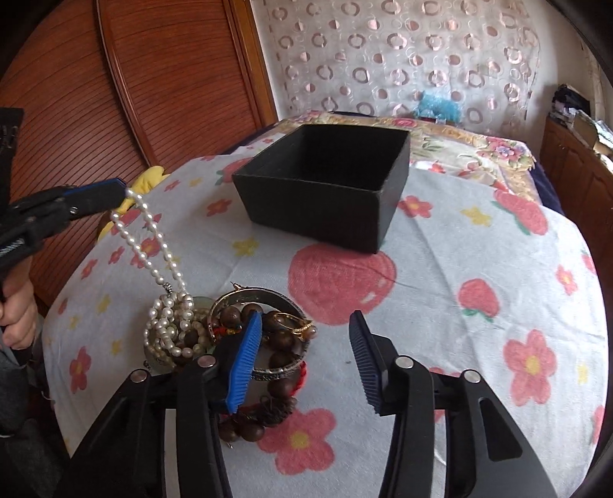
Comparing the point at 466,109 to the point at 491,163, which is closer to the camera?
the point at 491,163

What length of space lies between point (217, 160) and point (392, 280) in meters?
0.369

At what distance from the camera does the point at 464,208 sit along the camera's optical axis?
0.189 m

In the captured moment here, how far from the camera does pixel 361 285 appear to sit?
0.159 m

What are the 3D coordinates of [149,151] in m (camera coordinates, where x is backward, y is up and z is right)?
(-0.707, 0.421, -0.612)

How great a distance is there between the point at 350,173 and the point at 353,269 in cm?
13.2

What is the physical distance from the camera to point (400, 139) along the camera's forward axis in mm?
198

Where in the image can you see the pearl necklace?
(168, 256)

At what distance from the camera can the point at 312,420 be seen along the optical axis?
0.349 ft

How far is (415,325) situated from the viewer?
131 mm

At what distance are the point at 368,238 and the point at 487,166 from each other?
98.4 cm

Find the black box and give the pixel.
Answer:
[326, 184]

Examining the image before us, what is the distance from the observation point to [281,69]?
1658 millimetres

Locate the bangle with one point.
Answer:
(268, 333)

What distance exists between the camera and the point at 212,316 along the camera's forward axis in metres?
0.124

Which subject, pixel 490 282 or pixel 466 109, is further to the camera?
pixel 466 109

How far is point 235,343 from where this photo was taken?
88 mm

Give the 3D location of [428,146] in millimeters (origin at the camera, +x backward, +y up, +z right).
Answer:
(-857, 492, 544)

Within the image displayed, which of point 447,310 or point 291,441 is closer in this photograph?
point 291,441

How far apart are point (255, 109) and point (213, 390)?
1.432m
